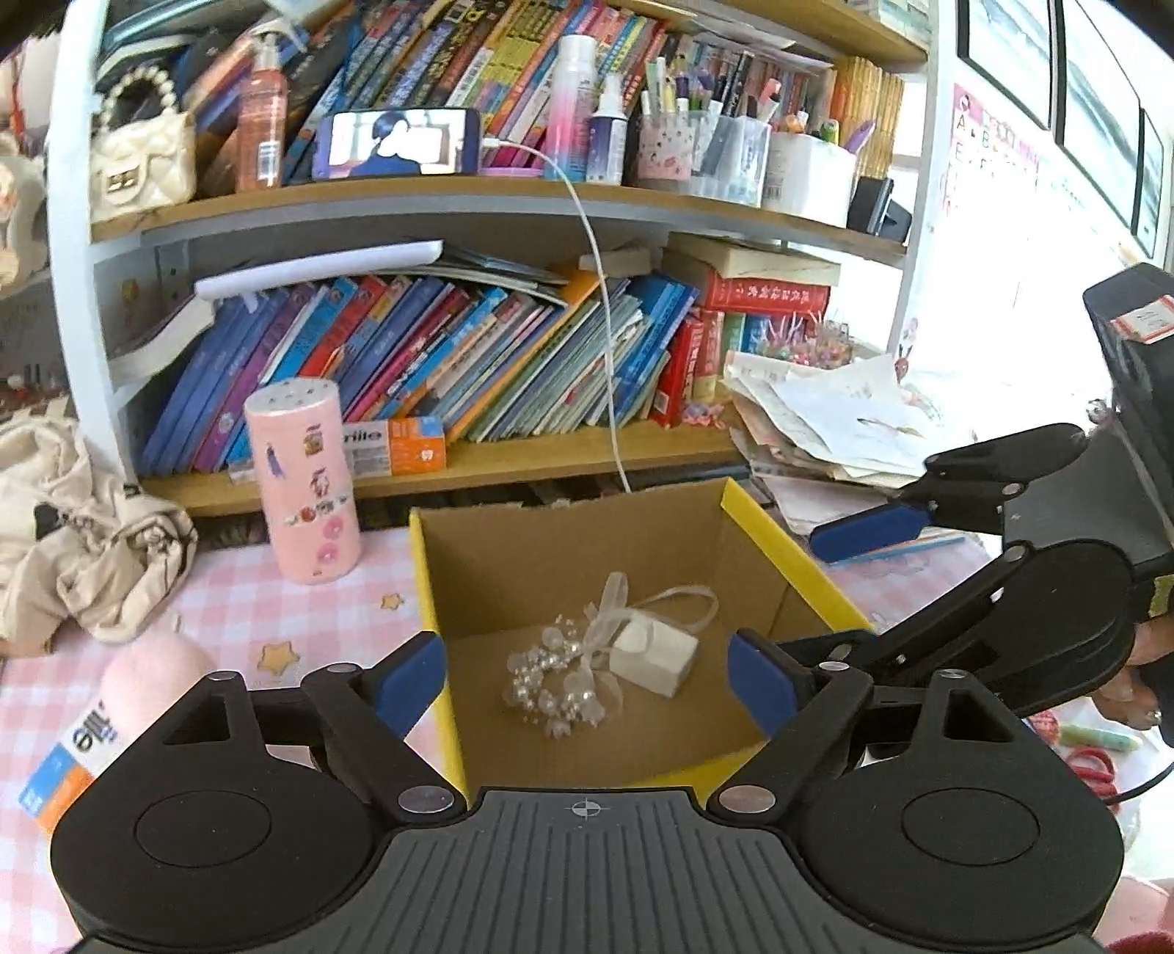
(1) The soft white block near <654, 654> less wide than 10 centimeters? (yes/no)
Solution: Yes
(2) What's the z-distance of the soft white block near <654, 654> from the camera in centimeters?
Solution: It's roughly 37.3 centimeters from the lens.
(3) Along the viewing direction, how far away is the cardboard box near <503, 571> in centimeters?
Solution: Maybe 38.3 centimeters.
